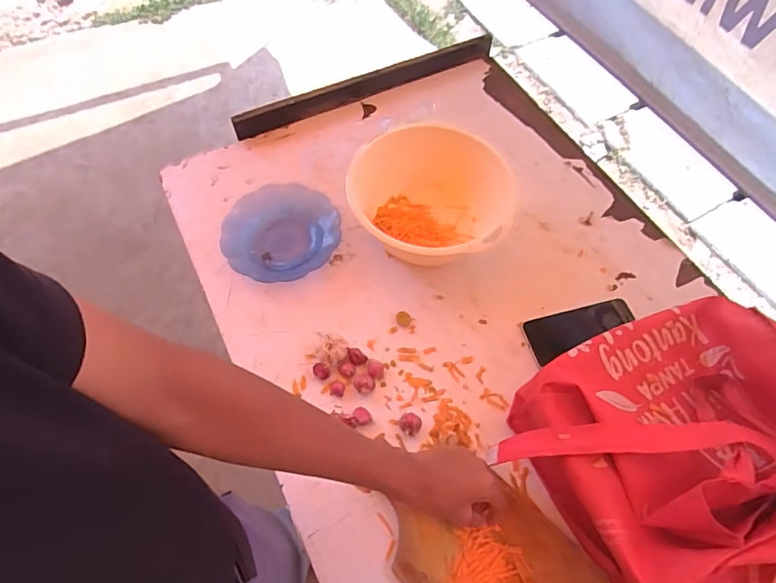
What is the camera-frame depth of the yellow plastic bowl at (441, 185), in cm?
77.3
